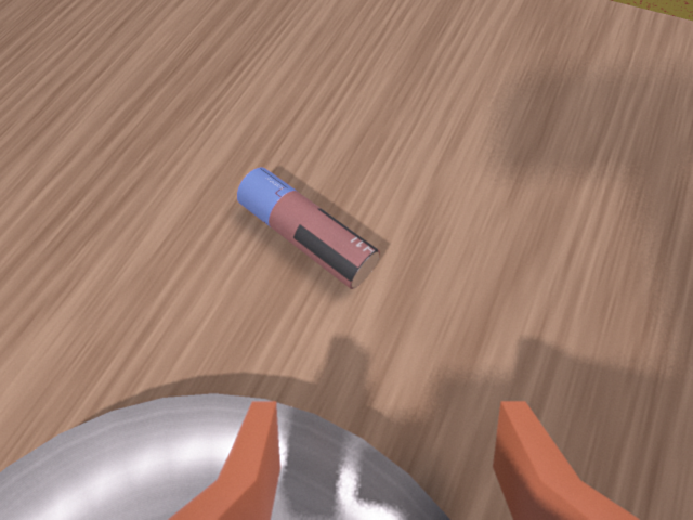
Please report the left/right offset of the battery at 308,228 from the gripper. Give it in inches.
1.2in left
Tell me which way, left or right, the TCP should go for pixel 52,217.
left
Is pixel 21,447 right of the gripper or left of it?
left
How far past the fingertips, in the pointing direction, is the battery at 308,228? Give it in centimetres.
7.8cm
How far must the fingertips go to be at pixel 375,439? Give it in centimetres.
4.6cm
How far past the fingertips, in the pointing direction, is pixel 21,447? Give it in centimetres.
3.5cm
